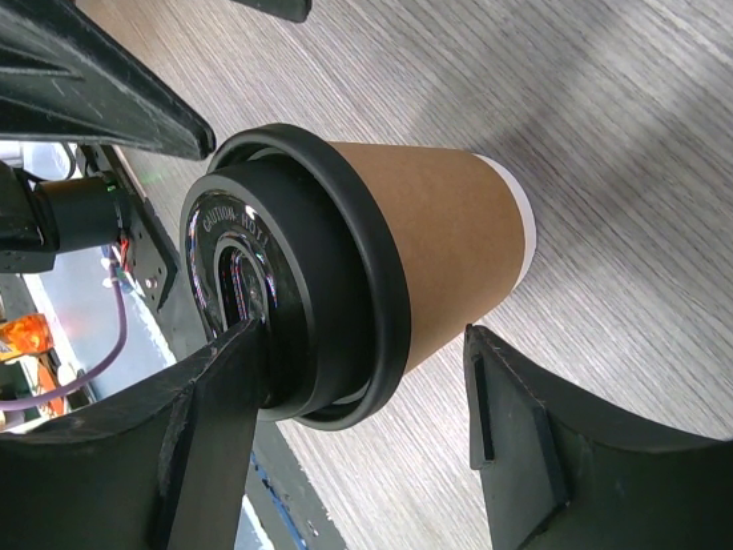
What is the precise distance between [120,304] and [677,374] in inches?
19.72

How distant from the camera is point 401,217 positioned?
133 mm

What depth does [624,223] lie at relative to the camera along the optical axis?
0.167m

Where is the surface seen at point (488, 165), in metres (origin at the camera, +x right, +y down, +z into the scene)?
(0.044, -0.040, 0.188)

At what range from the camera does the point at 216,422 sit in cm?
9.9

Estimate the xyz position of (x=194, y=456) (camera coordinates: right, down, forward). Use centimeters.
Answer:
(-2.9, 3.0, 8.8)

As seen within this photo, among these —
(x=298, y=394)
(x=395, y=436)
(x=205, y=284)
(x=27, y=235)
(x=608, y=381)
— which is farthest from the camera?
(x=27, y=235)

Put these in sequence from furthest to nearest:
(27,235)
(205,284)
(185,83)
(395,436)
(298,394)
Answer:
(27,235) > (185,83) > (395,436) > (205,284) > (298,394)

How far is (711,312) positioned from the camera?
155 millimetres

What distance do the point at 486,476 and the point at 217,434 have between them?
6.2cm

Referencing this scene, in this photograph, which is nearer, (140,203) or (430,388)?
(430,388)

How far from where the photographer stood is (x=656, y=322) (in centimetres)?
16.7

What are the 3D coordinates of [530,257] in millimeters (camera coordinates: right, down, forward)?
(60, -6, 191)

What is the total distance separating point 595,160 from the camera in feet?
0.553

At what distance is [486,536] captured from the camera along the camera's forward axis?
249mm

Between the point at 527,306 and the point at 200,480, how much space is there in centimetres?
14.5

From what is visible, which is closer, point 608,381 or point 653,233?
point 653,233

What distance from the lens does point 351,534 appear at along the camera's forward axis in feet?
1.113

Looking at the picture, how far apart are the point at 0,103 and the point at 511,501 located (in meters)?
0.171

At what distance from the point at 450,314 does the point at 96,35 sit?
4.57 inches

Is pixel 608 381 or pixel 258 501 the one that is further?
pixel 258 501

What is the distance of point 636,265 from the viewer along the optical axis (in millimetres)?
167
